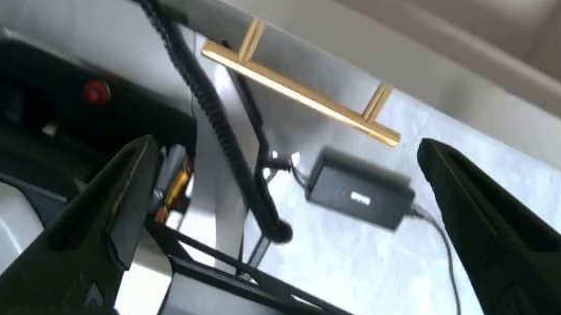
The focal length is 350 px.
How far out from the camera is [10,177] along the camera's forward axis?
29.8 cm

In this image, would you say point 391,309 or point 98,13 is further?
point 391,309

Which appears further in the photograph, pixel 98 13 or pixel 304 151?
pixel 304 151

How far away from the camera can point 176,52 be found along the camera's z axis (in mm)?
452

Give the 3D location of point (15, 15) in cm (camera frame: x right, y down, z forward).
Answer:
(-38.3, -20.6, 47.8)

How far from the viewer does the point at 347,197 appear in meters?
0.776

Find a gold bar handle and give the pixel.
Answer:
(297, 87)

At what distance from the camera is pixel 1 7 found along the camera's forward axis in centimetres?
47.3

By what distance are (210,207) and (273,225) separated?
3.98 inches

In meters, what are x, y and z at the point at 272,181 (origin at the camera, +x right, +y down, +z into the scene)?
(-0.019, 0.054, 0.781)

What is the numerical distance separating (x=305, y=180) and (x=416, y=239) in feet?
0.962

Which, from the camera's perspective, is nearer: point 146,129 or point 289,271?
point 146,129

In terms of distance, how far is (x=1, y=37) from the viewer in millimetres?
486

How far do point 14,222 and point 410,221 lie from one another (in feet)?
2.413

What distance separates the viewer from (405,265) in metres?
0.832

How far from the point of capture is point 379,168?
0.798 metres

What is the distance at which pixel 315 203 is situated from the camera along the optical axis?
77.8cm

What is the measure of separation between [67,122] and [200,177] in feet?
0.746
